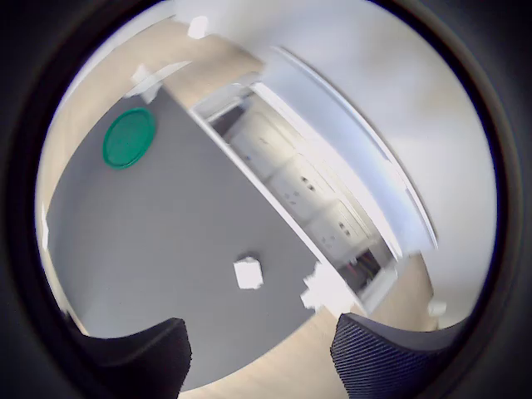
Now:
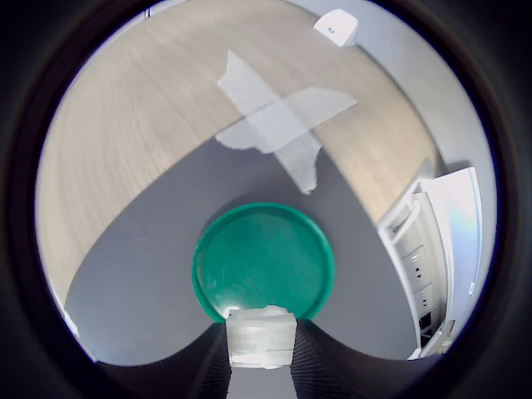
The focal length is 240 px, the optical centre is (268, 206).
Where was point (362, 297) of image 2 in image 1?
[177, 146]
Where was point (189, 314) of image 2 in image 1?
[99, 162]
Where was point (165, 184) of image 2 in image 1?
[107, 113]
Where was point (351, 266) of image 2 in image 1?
[168, 127]
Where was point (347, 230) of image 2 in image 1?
[168, 111]
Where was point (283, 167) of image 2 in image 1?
[145, 96]
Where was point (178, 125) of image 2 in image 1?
[117, 94]
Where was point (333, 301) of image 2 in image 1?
[157, 146]
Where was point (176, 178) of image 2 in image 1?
[111, 110]
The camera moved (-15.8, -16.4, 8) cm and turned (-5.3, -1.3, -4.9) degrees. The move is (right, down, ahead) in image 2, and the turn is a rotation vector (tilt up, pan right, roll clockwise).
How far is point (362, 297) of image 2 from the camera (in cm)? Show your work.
In image 1: (177, 146)
Lens distortion: too large to triangulate
Depth ≈ 14.9 cm
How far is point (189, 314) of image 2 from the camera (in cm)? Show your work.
In image 1: (99, 162)
Lens distortion: too large to triangulate
Depth ≈ 12.6 cm
